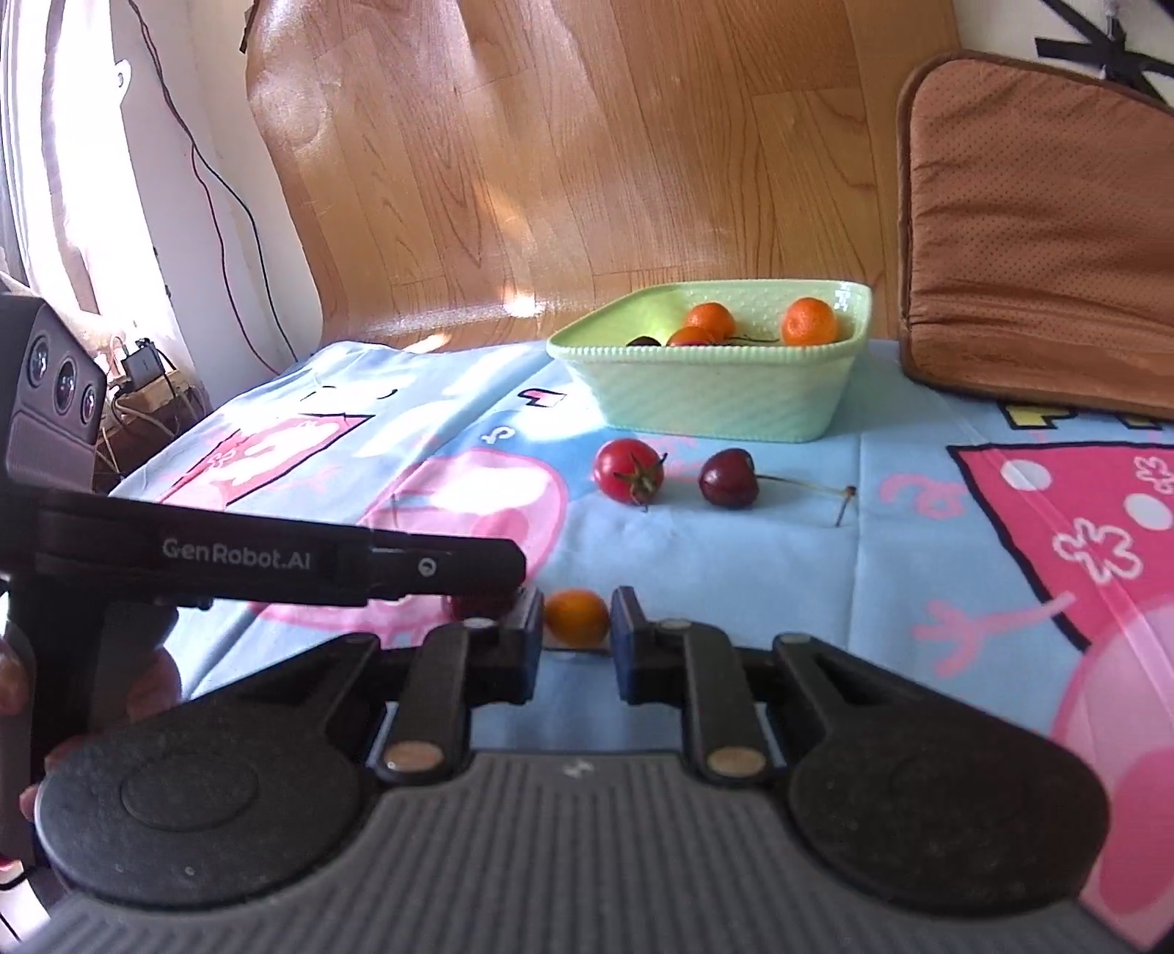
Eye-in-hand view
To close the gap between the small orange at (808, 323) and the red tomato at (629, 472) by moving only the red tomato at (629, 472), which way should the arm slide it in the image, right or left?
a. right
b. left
a
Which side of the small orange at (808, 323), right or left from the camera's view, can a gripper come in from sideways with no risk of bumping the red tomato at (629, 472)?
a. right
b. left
a
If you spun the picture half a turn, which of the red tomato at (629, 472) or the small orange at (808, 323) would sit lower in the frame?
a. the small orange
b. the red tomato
a
